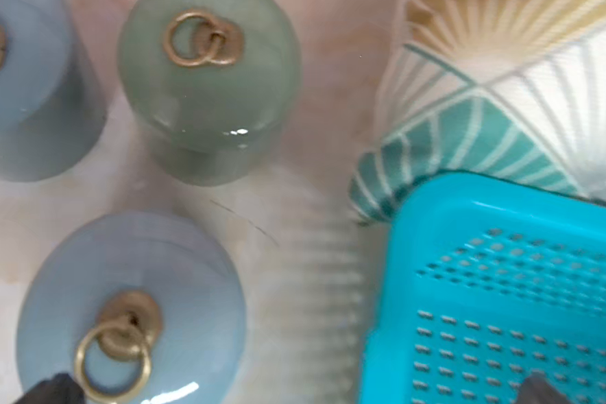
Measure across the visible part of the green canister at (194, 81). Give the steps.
Actual size ≈ 7.7 cm
Opposite edges: (132, 108), (297, 39)
Apparent size = √((297 − 132)² + (108 − 39)²) = 179 px
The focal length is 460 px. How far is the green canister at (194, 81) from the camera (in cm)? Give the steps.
Distance from the camera = focal length × actual size / apparent size = 460 × 7.7 / 179 = 19.8 cm
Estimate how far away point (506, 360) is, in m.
0.276
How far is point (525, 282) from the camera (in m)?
0.249
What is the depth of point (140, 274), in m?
0.165
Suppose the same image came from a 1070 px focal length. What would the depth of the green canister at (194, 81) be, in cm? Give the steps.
Distance from the camera = focal length × actual size / apparent size = 1070 × 7.7 / 179 = 46.0 cm
